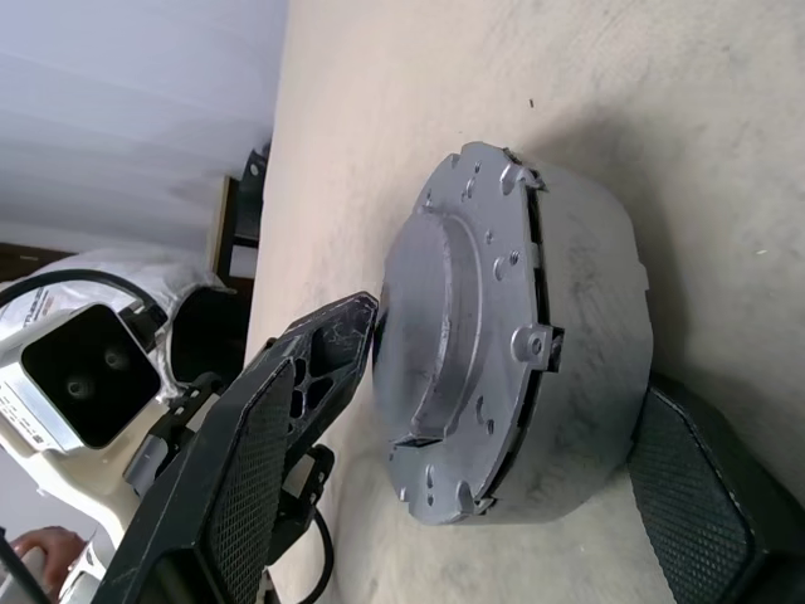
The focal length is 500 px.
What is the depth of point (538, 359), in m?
0.07
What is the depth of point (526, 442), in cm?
7.6
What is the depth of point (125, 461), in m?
0.17
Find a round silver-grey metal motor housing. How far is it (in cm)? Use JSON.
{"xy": [512, 342], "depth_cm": 7.7}
